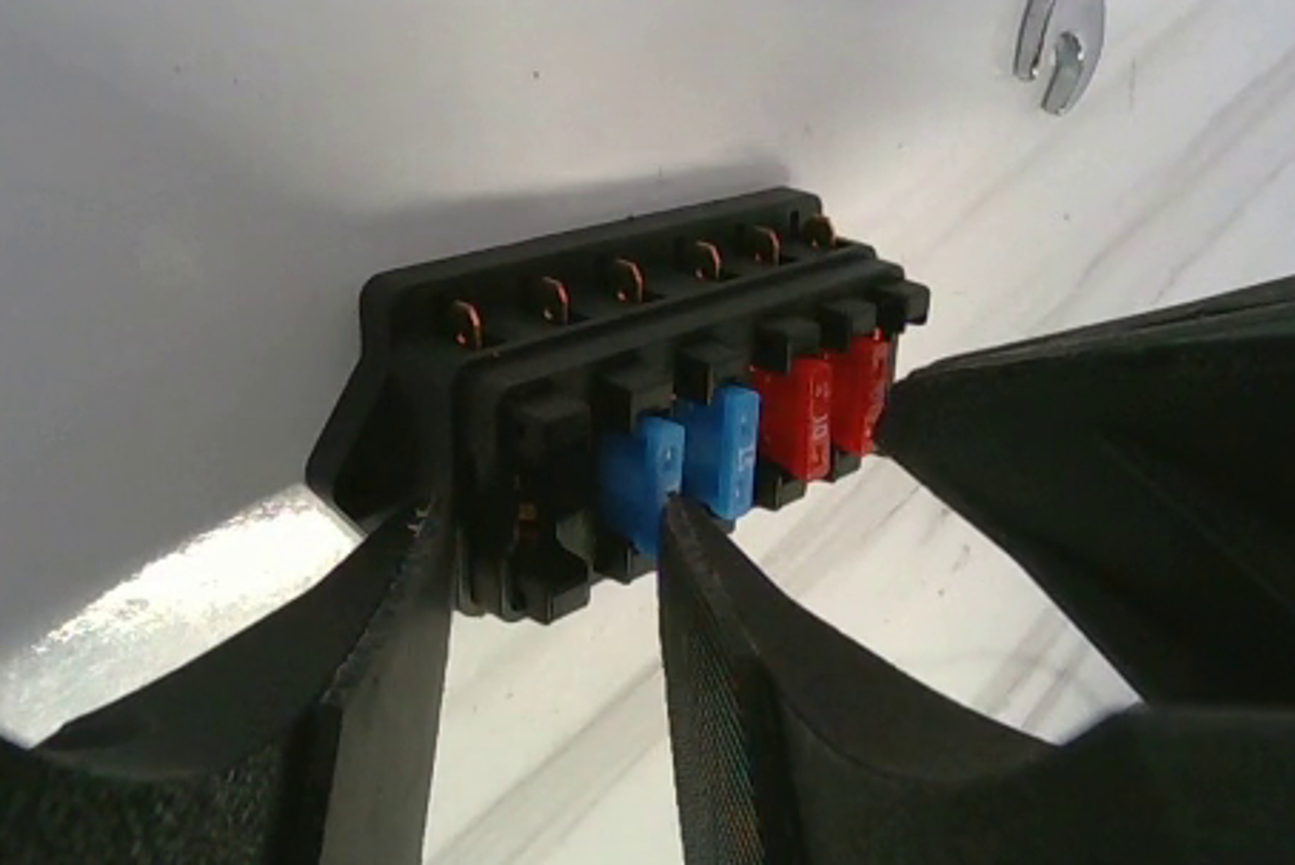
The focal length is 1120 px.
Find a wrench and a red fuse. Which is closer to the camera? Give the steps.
Wrench: pixel (1062, 21), depth ~ 25.2 cm
Red fuse: pixel (797, 401), depth ~ 16.7 cm
Depths: 16.7 < 25.2
Closer to the camera: red fuse
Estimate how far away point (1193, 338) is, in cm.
12.9
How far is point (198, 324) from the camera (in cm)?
13.8
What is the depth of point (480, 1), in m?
0.152
